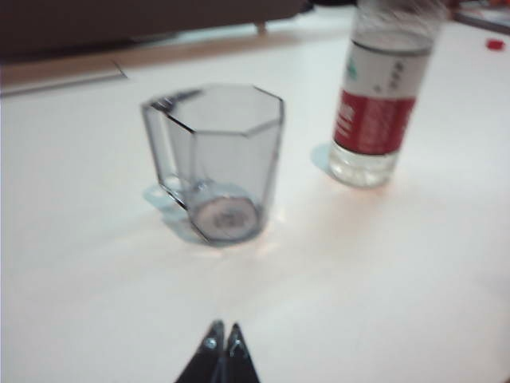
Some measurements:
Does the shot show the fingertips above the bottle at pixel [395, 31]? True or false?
False.
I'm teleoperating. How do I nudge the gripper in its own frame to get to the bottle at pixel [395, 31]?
You'd move 4.1 in to the right, 2.1 in up and 8.8 in forward.
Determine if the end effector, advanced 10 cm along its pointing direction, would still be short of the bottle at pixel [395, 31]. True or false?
True.
